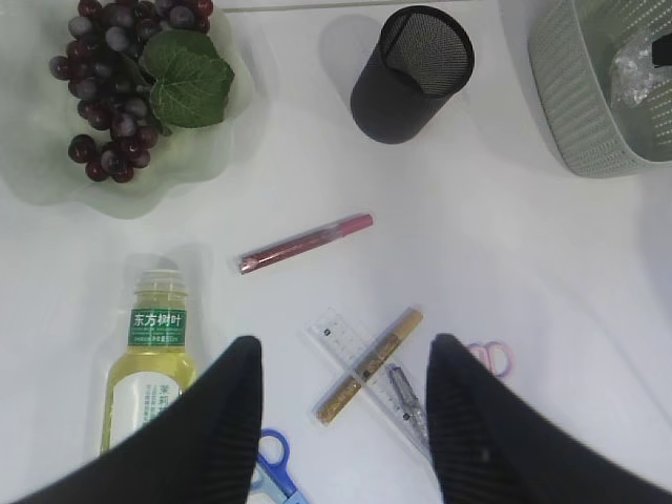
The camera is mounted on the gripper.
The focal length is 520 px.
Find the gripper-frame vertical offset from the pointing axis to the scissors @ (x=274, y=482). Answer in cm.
The up/down move of the end effector in its own frame that lines it up with the scissors @ (x=274, y=482) is 26.7 centimetres down.
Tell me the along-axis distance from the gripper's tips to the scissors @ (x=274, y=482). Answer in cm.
22.1 centimetres more.
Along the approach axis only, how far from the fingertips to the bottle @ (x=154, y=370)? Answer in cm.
20.8 centimetres ahead.
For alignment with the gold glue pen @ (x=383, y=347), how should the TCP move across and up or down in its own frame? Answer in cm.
The gripper should go 3.8 centimetres right and 18.7 centimetres down.
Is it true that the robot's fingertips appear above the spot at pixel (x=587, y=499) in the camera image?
Yes.
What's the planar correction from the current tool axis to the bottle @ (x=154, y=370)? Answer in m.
In the gripper's own frame, pointing the fingers straight at the bottle @ (x=154, y=370) calls for a shift of 0.133 metres left and 0.149 metres down.
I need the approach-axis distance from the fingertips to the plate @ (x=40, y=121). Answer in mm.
About 344 millimetres, forward only.
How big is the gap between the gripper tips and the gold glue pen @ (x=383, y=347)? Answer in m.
It measures 0.352 metres.
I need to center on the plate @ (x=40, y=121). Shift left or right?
Left, that's it.
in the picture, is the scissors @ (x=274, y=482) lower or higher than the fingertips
The scissors @ (x=274, y=482) is lower in the picture.
